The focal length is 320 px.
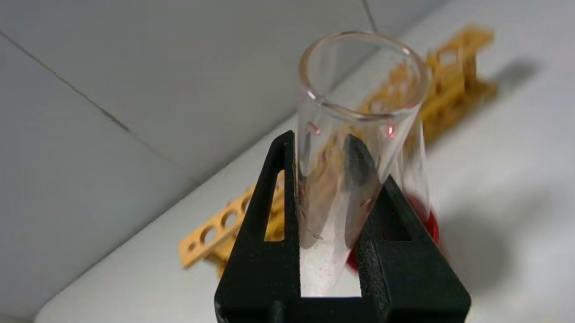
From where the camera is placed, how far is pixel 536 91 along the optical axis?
0.355 m

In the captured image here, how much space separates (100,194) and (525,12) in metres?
0.690

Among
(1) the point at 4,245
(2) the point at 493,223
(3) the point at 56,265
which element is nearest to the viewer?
(2) the point at 493,223

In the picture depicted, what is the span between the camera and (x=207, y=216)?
0.516 m

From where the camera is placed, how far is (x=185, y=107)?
495mm

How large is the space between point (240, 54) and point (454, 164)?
1.070 feet

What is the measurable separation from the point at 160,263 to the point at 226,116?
0.840ft

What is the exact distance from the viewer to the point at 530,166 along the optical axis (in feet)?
1.027

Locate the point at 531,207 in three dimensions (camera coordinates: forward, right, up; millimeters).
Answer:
(292, 225, -42)

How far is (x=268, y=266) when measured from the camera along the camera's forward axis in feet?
0.242

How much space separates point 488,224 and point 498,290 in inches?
2.42

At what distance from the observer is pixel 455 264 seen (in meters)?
0.300

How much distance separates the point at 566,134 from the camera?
0.312 m

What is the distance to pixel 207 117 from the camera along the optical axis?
0.517 meters

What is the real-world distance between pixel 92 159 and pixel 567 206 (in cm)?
58.3

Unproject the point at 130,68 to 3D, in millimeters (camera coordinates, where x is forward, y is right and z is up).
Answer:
(435, -214, 127)

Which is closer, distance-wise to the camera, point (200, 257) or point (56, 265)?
point (200, 257)

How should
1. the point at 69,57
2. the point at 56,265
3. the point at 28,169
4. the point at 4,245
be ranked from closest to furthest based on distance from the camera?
the point at 69,57 → the point at 28,169 → the point at 4,245 → the point at 56,265

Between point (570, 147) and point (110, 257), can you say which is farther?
point (110, 257)

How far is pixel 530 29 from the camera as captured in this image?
40.7 centimetres

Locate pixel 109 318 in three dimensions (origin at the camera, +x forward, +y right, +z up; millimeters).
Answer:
(499, -273, -241)

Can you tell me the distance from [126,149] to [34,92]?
0.135 meters

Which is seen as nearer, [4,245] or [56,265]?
[4,245]
